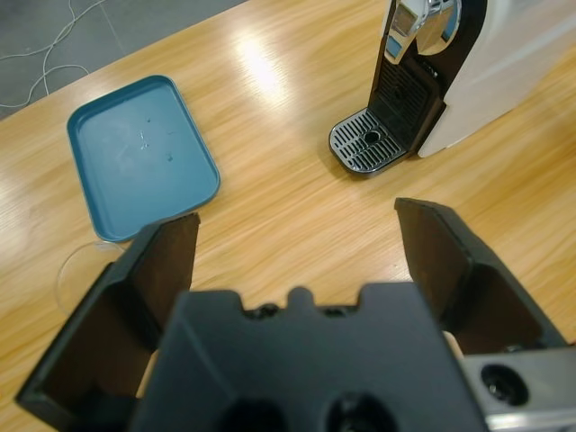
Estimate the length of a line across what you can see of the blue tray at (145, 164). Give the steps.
Real size ≈ 17.0 cm
Edge pixels: (81, 183), (197, 129)
Size in the image = √((197 - 81)² + (183 - 129)²) = 128 px
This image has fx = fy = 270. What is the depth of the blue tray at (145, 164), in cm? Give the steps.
Depth = focal length × real size / size in the image = 270 × 17.0 / 128 = 35.9 cm
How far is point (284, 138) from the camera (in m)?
0.371
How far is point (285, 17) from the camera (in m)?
0.442
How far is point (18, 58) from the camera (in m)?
1.551
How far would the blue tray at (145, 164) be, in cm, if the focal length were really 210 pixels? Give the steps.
Depth = focal length × real size / size in the image = 210 × 17.0 / 128 = 27.9 cm
